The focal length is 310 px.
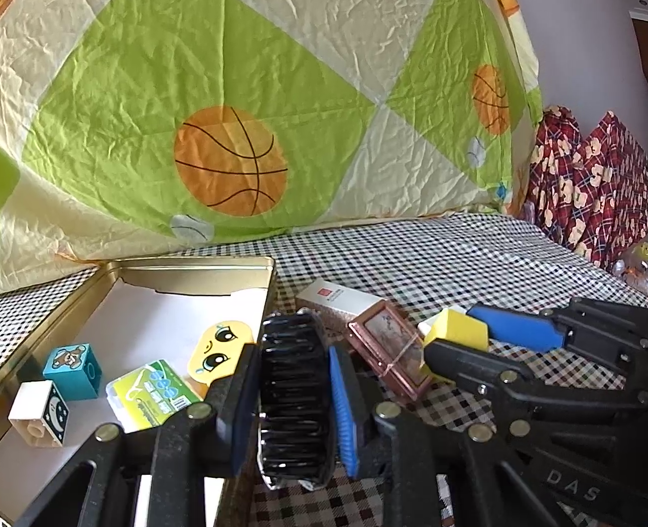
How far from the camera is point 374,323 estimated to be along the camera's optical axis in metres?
0.213

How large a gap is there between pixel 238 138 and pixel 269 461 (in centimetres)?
37.8

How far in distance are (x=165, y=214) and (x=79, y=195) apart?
13.5 cm

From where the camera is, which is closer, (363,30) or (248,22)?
(248,22)

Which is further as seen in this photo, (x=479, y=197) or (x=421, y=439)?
(x=479, y=197)

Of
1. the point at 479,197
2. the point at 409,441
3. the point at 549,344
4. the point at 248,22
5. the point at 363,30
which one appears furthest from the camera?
the point at 479,197

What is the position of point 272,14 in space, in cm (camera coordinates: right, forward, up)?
(-6.0, 31.6, 34.4)

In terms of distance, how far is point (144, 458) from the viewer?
60mm

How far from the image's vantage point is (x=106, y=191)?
32.8cm

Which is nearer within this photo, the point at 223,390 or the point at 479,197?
the point at 223,390

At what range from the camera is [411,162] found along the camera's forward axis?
499 mm

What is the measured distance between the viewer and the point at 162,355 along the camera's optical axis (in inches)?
8.67

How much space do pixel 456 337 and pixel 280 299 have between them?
21.5cm

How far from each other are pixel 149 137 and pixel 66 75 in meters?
0.161

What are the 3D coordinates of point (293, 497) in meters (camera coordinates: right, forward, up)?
(-0.013, 0.130, -0.125)

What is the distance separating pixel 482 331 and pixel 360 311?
126mm

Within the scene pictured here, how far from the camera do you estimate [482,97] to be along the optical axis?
0.509 metres

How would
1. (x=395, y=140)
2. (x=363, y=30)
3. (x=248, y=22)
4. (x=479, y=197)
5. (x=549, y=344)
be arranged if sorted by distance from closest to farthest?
(x=549, y=344), (x=248, y=22), (x=363, y=30), (x=395, y=140), (x=479, y=197)

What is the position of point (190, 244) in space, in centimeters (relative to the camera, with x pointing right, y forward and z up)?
(-19.9, 43.1, 2.9)

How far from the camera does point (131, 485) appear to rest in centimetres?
5.4

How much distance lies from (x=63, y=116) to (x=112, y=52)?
10.3cm

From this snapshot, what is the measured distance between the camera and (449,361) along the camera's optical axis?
12.5 centimetres

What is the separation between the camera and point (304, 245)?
0.452 m
